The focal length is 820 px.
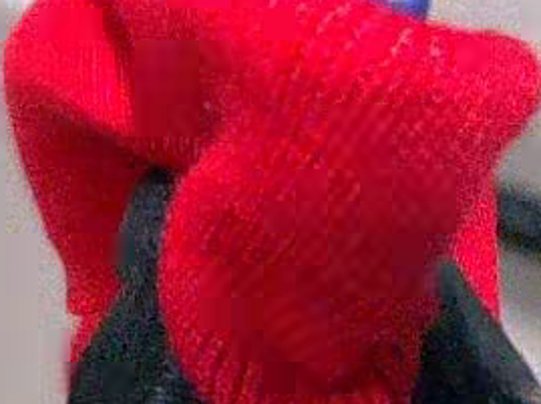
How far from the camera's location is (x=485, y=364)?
0.07 m

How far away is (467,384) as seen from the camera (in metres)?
0.06

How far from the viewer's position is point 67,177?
0.11 meters

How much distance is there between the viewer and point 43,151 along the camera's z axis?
0.345 ft

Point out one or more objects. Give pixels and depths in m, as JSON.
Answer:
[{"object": "red garment", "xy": [290, 157], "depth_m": 0.054}]

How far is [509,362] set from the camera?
6.9 centimetres

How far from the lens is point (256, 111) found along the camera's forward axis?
56 millimetres

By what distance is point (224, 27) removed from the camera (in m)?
0.06

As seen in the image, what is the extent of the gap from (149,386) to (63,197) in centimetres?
5.5

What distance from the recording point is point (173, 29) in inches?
2.64

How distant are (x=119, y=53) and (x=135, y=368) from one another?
0.04 metres

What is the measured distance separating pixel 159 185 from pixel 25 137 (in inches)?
1.08

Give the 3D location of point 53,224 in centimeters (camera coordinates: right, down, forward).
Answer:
(-3.1, 0.3, 11.4)

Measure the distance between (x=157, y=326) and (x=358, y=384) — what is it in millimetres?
16

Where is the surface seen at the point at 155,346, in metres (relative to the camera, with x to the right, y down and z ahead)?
(-0.009, 0.011, 0.062)
